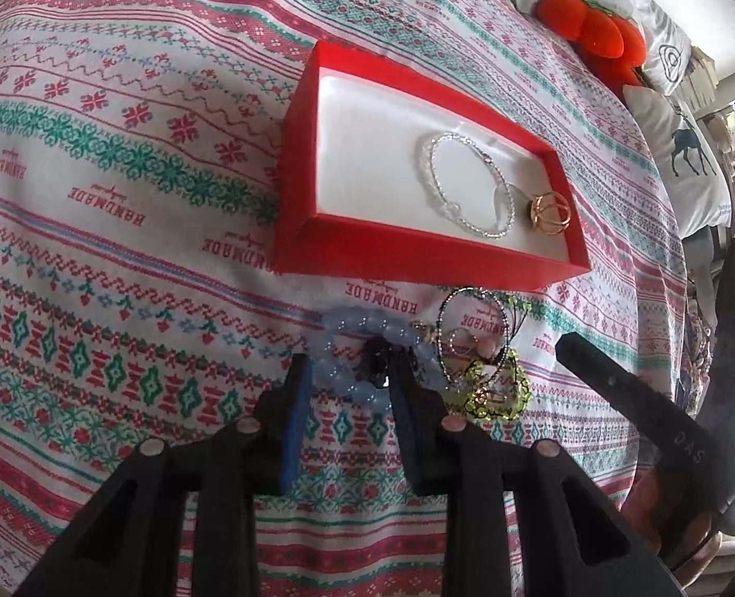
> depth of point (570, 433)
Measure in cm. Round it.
Close to 22 cm.
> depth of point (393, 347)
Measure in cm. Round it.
Close to 16 cm.
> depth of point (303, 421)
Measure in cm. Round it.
Close to 9 cm.
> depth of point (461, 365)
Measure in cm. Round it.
Close to 18 cm.
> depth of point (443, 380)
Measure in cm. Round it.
Close to 17 cm.
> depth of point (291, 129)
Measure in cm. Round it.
Close to 13 cm.
